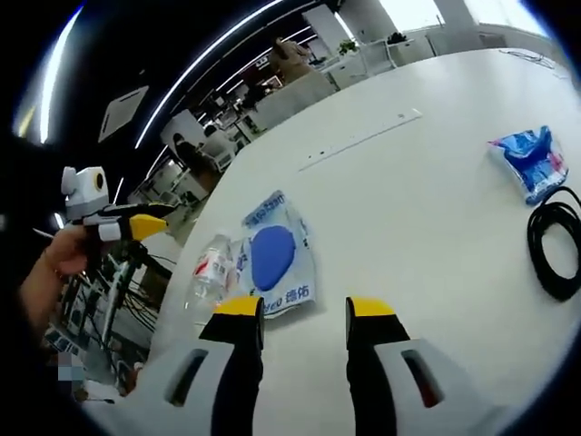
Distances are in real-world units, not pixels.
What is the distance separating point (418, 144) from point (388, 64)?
2.383 metres

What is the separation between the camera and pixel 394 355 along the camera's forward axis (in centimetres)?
5.0

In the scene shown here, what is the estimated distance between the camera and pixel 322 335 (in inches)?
6.17

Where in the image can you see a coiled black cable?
[559, 241]

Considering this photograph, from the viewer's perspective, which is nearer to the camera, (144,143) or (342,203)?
(342,203)

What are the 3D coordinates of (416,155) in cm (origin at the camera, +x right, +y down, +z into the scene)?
(17.1, -8.3, 24.0)

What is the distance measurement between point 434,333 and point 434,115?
365 millimetres

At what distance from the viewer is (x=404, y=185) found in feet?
0.725

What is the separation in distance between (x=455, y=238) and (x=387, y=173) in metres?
0.141

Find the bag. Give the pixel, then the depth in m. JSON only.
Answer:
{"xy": [276, 259], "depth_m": 0.251}

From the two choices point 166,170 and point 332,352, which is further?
point 166,170

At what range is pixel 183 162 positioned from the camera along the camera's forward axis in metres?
3.124

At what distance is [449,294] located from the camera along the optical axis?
0.114 m

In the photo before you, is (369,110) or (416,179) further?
(369,110)

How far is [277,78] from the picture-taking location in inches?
105.47

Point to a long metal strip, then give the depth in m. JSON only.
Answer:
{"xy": [363, 139], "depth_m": 0.352}

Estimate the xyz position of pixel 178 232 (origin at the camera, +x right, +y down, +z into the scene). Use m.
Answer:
(-2.786, 0.482, 3.696)

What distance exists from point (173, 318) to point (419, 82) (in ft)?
3.049

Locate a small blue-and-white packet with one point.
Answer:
(532, 159)

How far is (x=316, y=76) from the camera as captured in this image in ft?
2.859

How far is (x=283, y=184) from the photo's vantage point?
16.14 inches
